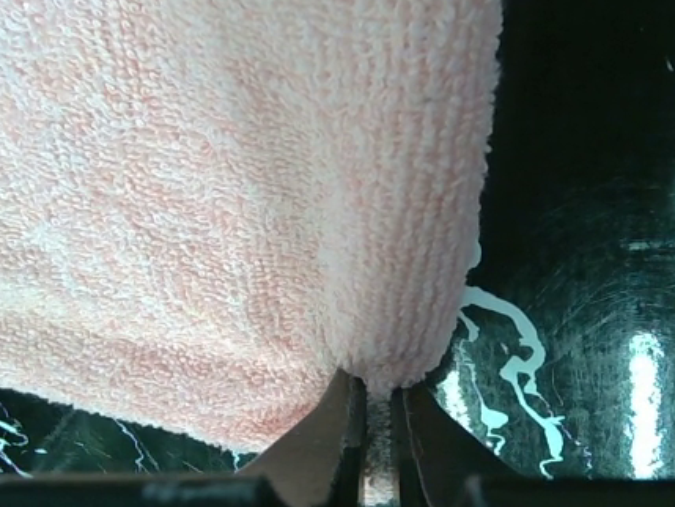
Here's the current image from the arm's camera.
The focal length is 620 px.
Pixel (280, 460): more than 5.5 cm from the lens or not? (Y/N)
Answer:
Y.
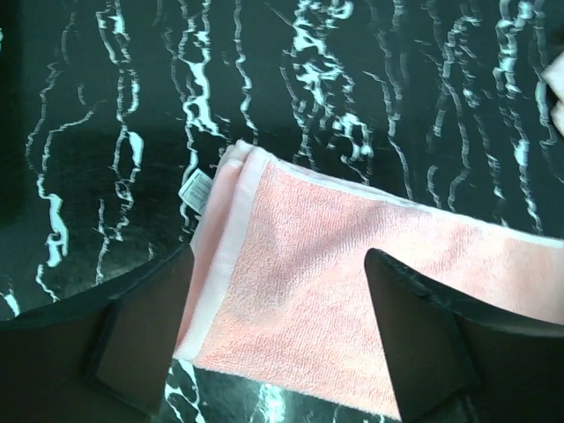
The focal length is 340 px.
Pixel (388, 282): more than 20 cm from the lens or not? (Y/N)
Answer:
N.
